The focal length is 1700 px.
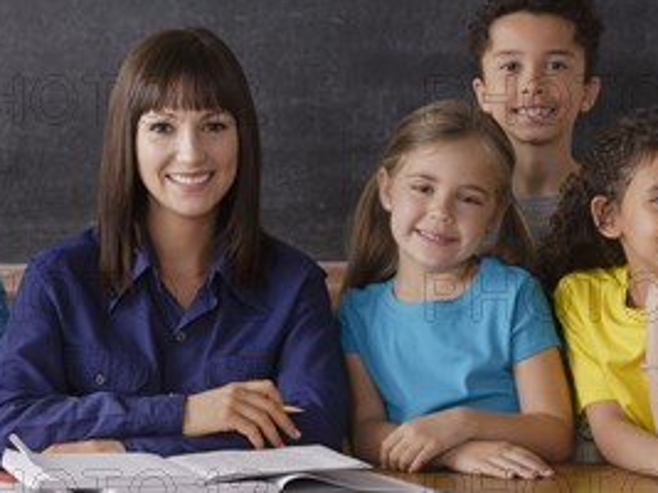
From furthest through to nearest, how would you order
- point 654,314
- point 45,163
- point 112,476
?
point 45,163, point 654,314, point 112,476

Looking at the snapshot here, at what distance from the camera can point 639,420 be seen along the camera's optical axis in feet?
7.71

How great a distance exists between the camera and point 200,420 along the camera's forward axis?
2.22 meters

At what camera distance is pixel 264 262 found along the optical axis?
245cm

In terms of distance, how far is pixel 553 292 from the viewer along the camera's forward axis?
2.52 meters

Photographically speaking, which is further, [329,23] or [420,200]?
[329,23]

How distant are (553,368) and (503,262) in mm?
225

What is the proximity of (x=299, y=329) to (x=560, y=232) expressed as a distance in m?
0.45

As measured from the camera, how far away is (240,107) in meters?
2.43

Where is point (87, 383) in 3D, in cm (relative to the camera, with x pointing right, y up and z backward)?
(-33, -19, -233)

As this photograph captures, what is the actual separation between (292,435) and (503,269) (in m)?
0.41

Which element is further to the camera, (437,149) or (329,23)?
(329,23)

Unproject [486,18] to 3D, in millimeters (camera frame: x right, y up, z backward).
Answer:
(276, 400, -3007)

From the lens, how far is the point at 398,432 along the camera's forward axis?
2.20 metres

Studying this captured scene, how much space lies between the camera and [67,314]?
7.68 feet

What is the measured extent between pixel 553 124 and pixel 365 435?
0.79m

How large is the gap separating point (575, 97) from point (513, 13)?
179 mm

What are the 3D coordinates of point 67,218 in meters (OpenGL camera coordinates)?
(-0.47, 0.05, -3.07)

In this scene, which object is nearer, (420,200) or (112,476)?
(112,476)

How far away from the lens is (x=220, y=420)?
2206mm

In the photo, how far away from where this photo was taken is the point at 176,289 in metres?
2.43

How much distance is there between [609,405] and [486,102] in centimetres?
83

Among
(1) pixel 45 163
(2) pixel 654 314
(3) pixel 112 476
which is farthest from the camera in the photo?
(1) pixel 45 163
